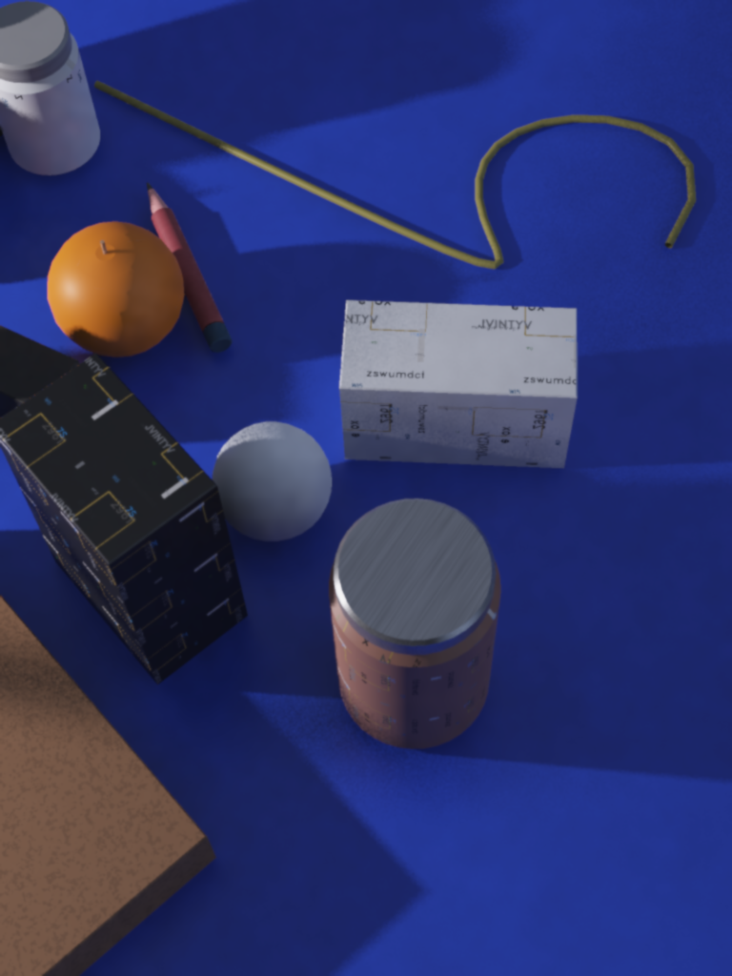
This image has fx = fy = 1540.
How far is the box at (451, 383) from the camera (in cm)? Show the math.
Real span ≈ 12.7 cm
Opposite edges: (340, 380), (576, 388)
Span in pixels = √((576 - 340)² + (388 - 380)²) = 236 px
Distance from the camera = focal length · real span / span in pixels = 1540 · 12.7 / 236 = 82.9 cm
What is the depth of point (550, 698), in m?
0.834
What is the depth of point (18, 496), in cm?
89.9
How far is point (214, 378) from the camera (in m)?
0.933
